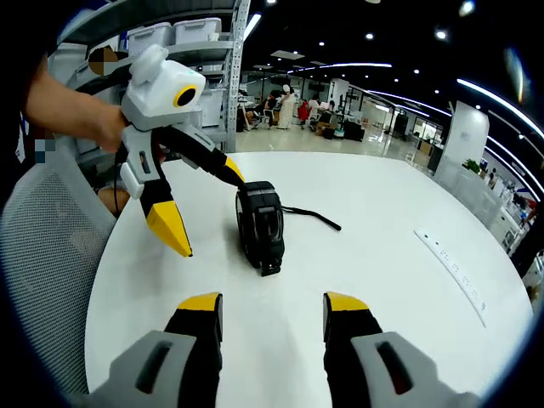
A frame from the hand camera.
(1) Where along the depth axis is pixel x=392, y=328, counting from the camera?
Solution: Its depth is about 149 mm.
(2) Pixel x=328, y=100: less than 3000 mm from camera?
Solution: No.
(3) How far is the tape measure at x=259, y=224 from where the picture was taken?
Solution: About 191 mm from the camera.
(4) Which one is closer to the lens, pixel x=283, y=286 or pixel x=407, y=132, in this image?
Solution: That's pixel x=283, y=286.
